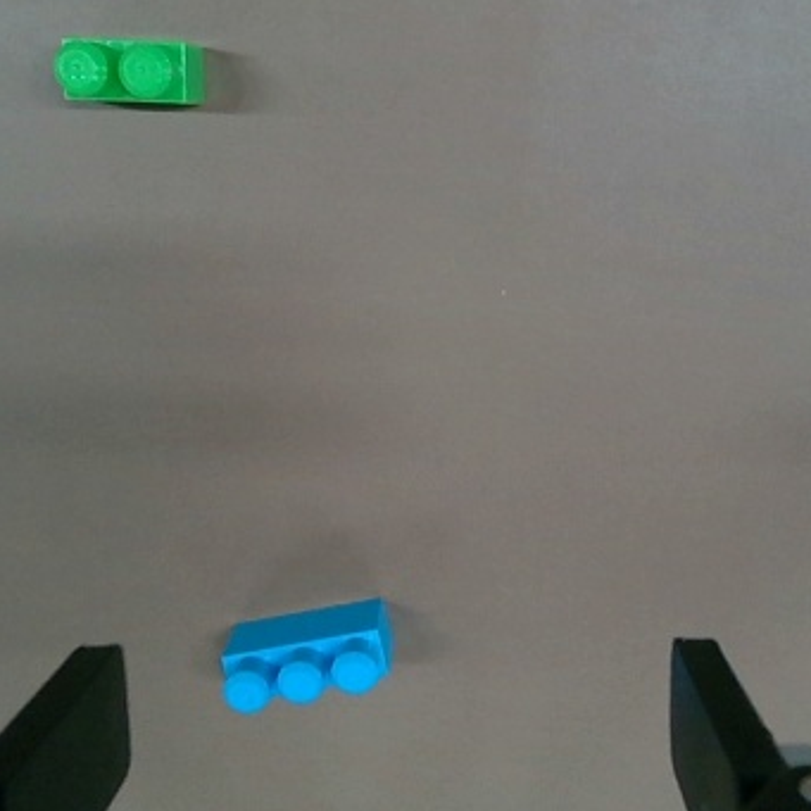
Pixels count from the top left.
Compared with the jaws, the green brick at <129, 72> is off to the left.
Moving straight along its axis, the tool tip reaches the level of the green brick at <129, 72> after 30 cm.
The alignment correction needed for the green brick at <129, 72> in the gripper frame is 15 cm to the left and 15 cm up.
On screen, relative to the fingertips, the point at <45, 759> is lower.
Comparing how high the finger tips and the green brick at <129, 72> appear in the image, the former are lower.
